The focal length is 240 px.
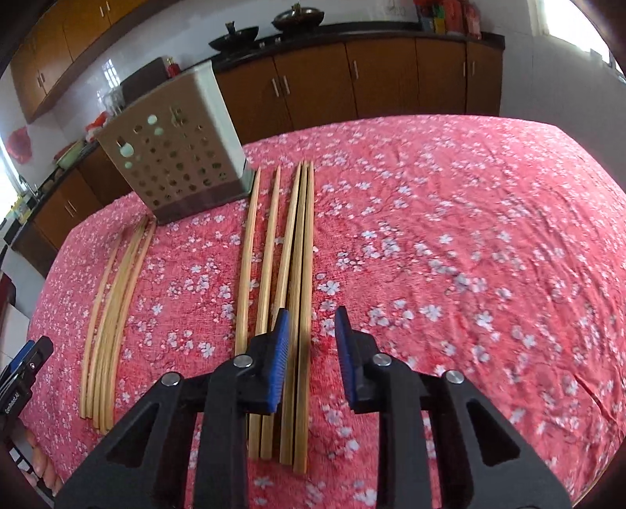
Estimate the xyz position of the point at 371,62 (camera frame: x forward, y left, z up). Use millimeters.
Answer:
(947, -310, 1010)

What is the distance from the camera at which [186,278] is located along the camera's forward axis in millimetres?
184

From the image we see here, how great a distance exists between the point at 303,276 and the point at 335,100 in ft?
4.220

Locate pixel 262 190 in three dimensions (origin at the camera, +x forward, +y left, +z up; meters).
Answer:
(0.240, 0.052, 0.066)

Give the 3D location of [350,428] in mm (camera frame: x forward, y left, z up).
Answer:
(98, -19, -88)

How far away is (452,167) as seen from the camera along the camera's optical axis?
0.691 ft

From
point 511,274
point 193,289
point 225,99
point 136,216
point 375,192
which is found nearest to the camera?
point 511,274

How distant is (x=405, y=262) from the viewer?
0.153m

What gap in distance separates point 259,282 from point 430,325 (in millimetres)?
117

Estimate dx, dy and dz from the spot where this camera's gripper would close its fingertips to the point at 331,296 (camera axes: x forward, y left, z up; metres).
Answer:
(0.021, -0.011, 0.010)

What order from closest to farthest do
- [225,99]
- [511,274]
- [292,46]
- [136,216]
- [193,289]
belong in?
[511,274] → [193,289] → [136,216] → [292,46] → [225,99]

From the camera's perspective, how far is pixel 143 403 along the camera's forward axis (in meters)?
0.052

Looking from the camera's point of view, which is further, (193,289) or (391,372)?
(193,289)

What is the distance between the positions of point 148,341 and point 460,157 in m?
0.356

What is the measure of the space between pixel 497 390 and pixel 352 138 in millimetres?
296

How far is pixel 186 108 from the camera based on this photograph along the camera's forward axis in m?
0.153

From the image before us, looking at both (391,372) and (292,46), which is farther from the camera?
(292,46)

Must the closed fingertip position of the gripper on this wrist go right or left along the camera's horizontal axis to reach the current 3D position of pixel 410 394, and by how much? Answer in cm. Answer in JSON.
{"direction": "right", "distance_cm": 2.9}

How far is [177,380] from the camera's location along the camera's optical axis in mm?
65

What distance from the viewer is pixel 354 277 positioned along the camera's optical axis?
0.509 ft

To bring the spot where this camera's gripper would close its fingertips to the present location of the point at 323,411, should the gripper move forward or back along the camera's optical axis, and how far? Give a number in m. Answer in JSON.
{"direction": "back", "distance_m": 0.022}

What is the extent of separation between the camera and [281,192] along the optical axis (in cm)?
23.1

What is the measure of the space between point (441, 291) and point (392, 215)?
75mm

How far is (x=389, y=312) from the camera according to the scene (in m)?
0.135

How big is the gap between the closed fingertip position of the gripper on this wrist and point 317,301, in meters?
0.022

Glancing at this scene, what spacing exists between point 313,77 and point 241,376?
52.33 inches

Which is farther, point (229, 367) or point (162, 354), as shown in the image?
point (162, 354)
